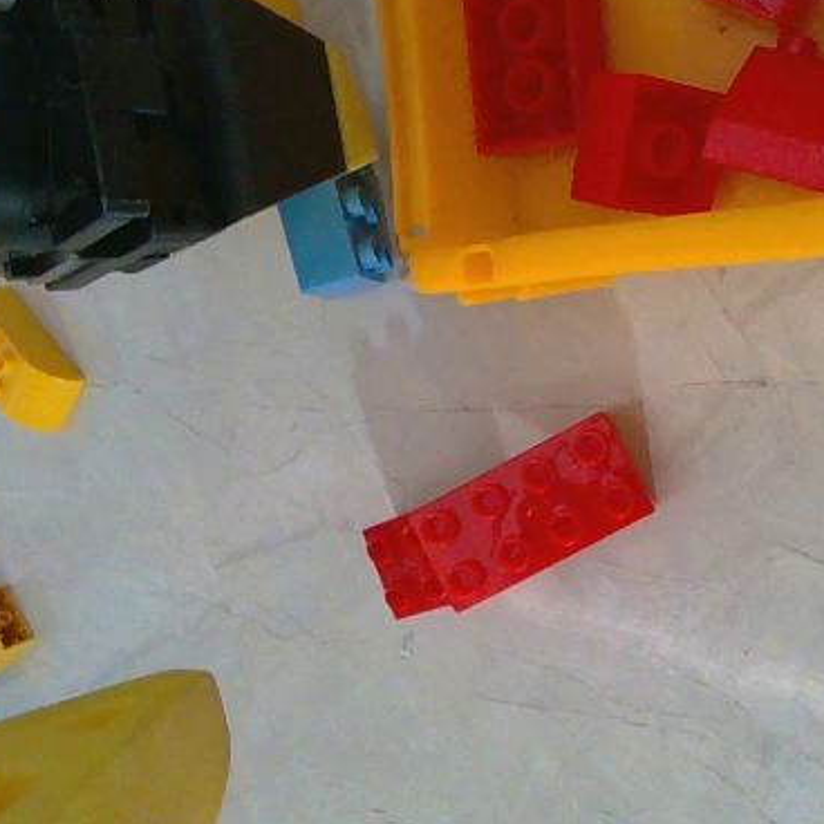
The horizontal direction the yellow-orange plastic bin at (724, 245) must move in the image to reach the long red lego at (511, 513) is left.
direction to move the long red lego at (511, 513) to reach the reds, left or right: right
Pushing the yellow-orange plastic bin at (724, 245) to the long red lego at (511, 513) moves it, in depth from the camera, farther
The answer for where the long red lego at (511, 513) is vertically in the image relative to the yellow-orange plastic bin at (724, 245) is down.
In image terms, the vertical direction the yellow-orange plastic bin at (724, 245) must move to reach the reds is up.
